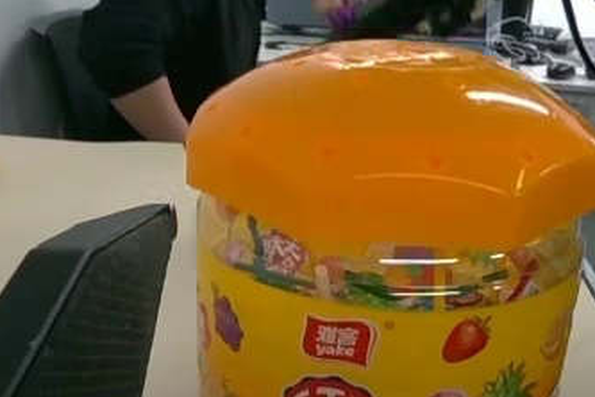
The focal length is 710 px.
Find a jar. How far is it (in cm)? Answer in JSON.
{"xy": [335, 272], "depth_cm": 19.3}
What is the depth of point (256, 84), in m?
0.227
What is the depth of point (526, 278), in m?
0.200
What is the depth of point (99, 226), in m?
0.085
